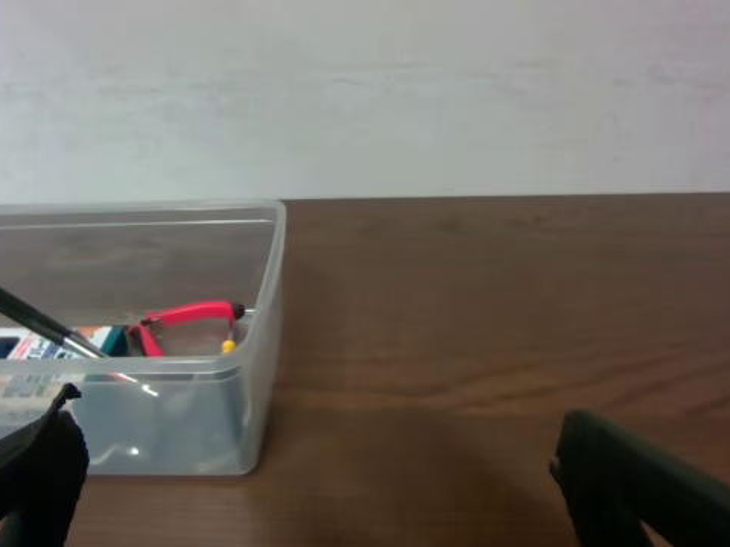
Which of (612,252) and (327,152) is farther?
(327,152)

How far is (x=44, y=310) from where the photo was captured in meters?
0.410

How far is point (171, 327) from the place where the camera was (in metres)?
0.394

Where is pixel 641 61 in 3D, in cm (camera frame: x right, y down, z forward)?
(28.9, -22.4, 54.7)

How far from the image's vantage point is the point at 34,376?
8.93 inches

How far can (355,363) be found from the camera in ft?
1.184

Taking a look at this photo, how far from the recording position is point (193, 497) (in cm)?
26.6

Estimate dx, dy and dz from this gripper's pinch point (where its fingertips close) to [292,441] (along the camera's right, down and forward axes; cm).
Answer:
(-3.5, 6.9, 20.6)

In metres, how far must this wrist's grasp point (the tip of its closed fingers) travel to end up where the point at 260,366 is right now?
0.192

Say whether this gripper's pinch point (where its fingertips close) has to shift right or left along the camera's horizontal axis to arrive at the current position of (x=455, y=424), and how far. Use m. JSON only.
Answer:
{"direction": "right", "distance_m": 0.065}

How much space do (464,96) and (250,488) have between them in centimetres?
46.4

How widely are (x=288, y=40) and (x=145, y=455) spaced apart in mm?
440

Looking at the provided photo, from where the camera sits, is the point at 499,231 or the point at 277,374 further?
the point at 499,231

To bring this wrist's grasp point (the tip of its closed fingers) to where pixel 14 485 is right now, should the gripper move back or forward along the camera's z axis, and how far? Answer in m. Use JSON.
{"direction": "back", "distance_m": 0.024}

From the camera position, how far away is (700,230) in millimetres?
540

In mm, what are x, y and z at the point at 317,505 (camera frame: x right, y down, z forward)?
(-26, 125, 264)

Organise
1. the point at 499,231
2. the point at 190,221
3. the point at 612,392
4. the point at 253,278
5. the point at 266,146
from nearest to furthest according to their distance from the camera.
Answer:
1. the point at 612,392
2. the point at 190,221
3. the point at 253,278
4. the point at 499,231
5. the point at 266,146

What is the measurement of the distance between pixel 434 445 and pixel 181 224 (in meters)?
0.242

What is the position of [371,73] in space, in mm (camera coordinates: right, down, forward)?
(6, -220, 545)

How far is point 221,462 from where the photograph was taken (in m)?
0.271

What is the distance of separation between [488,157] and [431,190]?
7.7cm

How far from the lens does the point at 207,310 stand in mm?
387

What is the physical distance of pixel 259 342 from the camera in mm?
255

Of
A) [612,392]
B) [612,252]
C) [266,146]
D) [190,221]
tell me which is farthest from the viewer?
[266,146]

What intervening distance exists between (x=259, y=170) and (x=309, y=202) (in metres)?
0.074

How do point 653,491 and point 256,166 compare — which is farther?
point 256,166

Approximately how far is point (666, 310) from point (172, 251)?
1.316 feet
